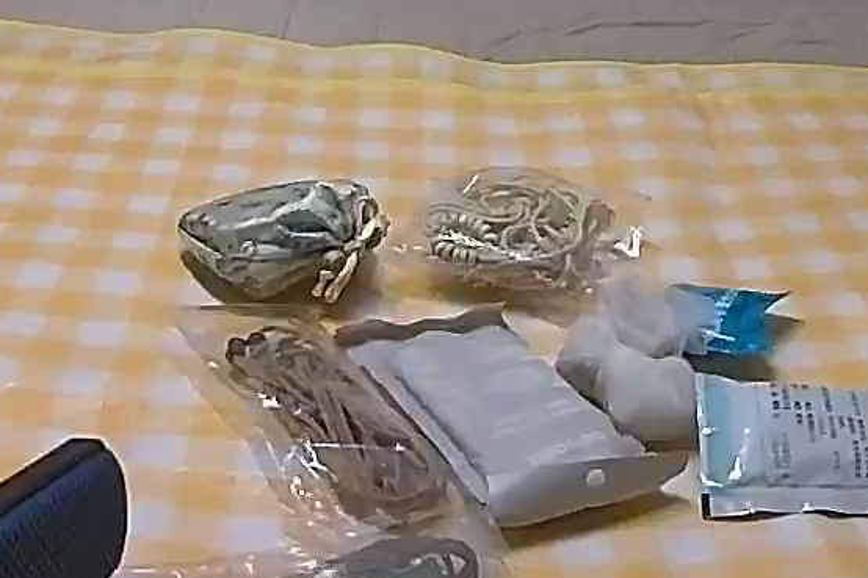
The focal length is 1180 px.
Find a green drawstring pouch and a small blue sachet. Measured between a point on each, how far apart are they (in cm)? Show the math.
Green drawstring pouch: pixel (273, 240), depth ≈ 50.6 cm
Small blue sachet: pixel (724, 317), depth ≈ 51.4 cm
Difference across the image ≈ 20.2 cm
Depth difference = 51.4 − 50.6 = 0.8 cm
Total distance = √(difference across the image² + depth difference²) = √(20.2² + 0.8²) = 20.2 cm
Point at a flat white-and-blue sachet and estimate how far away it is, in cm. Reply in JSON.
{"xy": [798, 448], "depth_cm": 43.2}
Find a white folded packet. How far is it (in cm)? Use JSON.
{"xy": [517, 423], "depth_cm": 43.7}
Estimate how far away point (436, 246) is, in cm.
54.6
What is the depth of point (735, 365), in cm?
51.1
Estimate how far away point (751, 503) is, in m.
0.422
